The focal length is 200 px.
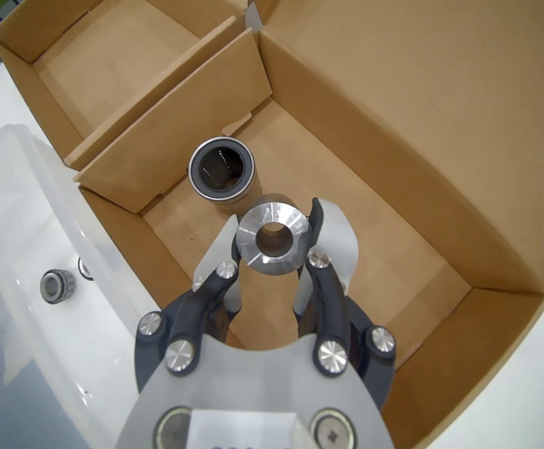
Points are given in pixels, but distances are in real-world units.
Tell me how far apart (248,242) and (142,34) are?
13.84 inches

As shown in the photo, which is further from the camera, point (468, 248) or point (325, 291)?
point (468, 248)

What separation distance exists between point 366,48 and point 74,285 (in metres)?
0.364

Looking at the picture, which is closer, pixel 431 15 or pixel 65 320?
pixel 431 15

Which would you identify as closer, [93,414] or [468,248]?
[468,248]

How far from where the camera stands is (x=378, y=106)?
0.144m

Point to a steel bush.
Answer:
(272, 240)

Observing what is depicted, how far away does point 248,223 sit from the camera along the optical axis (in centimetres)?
10.8

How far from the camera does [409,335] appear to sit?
179 millimetres

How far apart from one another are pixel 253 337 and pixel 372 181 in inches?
7.54

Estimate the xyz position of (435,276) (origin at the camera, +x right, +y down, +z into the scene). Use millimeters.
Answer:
(163, 60, 186)

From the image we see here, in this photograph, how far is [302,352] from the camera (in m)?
0.059

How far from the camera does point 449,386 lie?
12.6 centimetres

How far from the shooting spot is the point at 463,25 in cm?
10.6

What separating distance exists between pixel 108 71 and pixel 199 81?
0.196 metres

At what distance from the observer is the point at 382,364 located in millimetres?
61

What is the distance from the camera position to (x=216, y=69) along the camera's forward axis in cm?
17.9

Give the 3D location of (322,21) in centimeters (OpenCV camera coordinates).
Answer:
(4.3, -14.6, 14.6)
